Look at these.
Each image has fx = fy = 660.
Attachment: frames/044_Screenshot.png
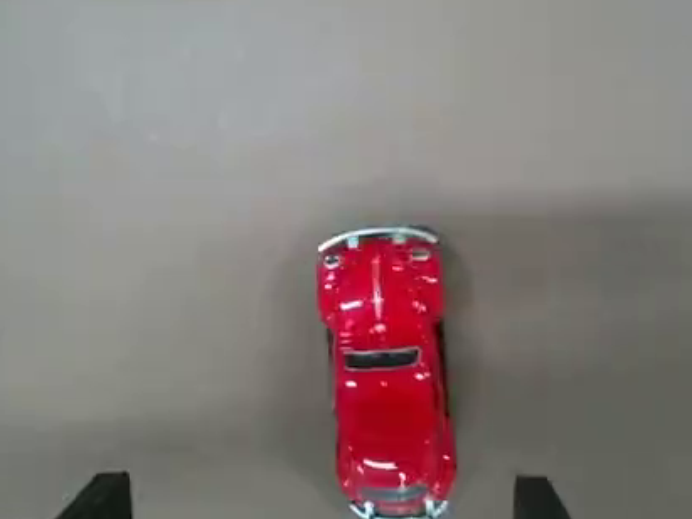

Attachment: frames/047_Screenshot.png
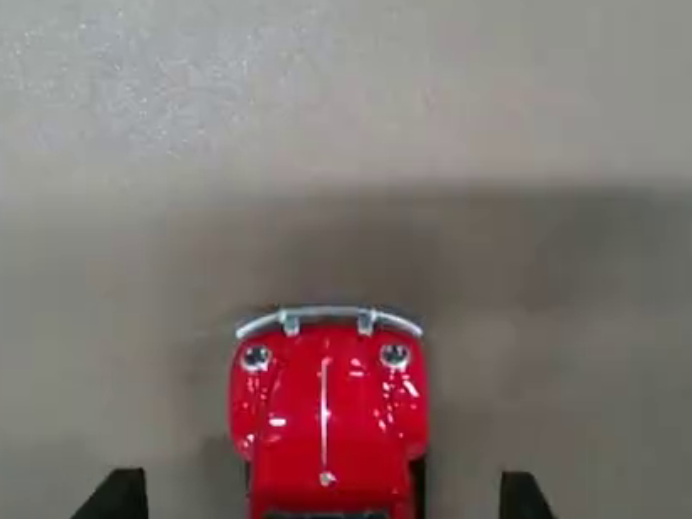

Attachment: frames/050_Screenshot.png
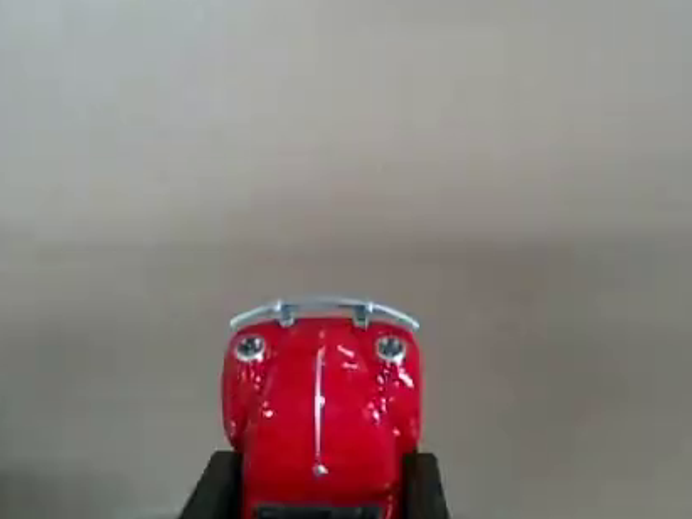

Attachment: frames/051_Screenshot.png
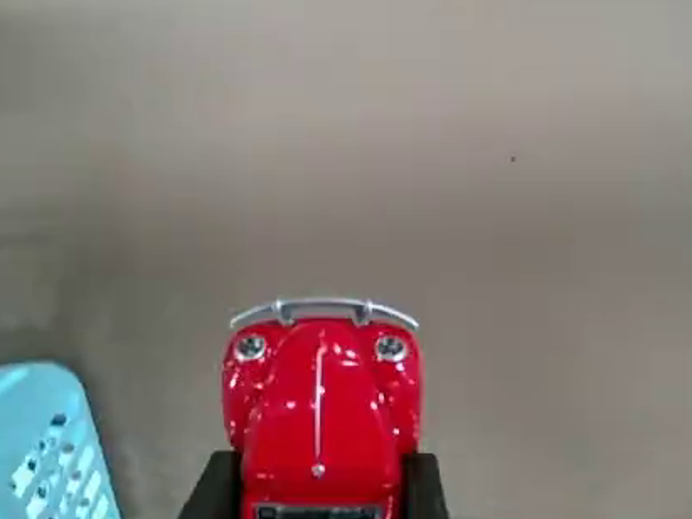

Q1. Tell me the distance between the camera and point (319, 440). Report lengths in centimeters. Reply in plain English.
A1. Point (319, 440) has a depth from the camera of 12.8 cm.

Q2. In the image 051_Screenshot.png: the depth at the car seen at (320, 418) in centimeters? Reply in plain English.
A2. The camera sees the car seen at (320, 418) at a depth of 13.0 cm.

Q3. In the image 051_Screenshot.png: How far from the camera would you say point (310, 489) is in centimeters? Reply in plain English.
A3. The image puts point (310, 489) at a depth of 12.4 cm.

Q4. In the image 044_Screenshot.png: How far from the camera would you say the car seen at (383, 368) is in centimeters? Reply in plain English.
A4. The car seen at (383, 368) has a depth from the camera of 22.9 cm.

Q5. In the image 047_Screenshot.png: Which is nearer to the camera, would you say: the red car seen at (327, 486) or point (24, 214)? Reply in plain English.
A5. Between the red car seen at (327, 486) and point (24, 214), the lens is nearest to the red car seen at (327, 486).

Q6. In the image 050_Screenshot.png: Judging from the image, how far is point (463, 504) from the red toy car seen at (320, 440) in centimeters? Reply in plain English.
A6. As the crow flies, point (463, 504) to the red toy car seen at (320, 440) is 23.9 cm.

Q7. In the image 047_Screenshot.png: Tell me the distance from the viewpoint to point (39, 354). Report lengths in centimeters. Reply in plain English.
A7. The z-distance from the camera to point (39, 354) is 16.6 cm.

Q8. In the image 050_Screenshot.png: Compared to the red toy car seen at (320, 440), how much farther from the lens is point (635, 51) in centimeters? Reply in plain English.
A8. Point (635, 51) sits deeper in the scene than the red toy car seen at (320, 440), by 15.6 cm.

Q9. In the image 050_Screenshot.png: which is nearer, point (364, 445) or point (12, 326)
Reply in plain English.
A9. Between point (364, 445) and point (12, 326), the one more in the foreground is point (364, 445).

